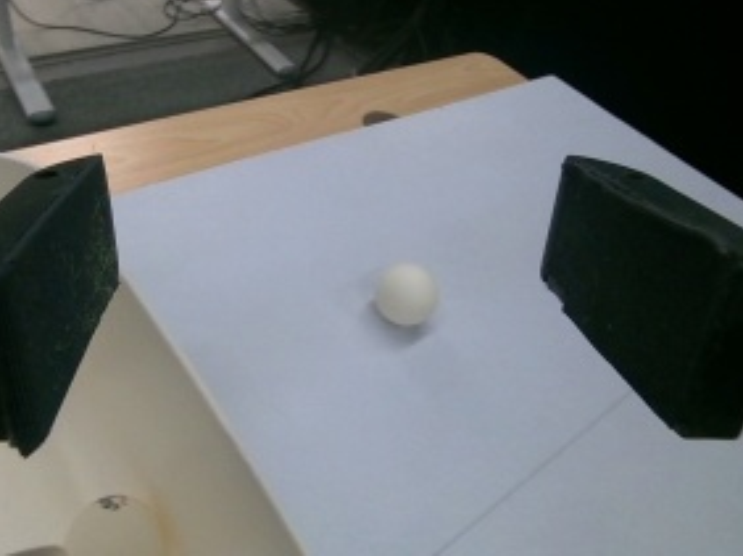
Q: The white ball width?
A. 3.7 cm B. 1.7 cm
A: A. 3.7 cm
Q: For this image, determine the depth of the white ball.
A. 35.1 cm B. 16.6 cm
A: A. 35.1 cm
